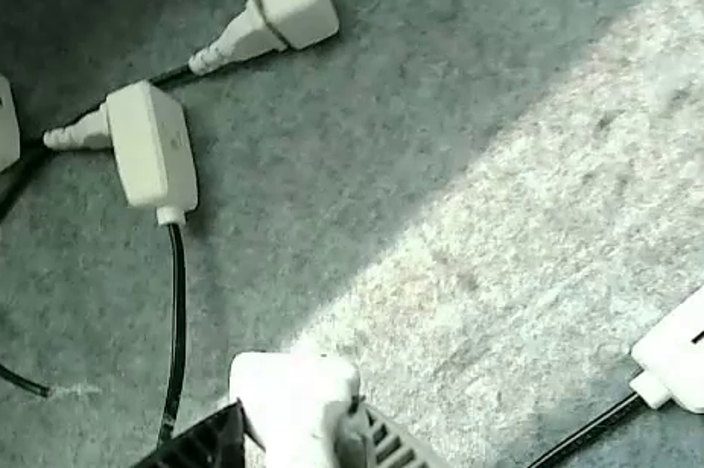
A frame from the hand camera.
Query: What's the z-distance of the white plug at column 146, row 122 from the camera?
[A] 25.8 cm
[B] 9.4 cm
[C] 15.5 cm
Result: [A]
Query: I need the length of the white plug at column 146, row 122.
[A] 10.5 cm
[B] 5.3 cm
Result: [B]
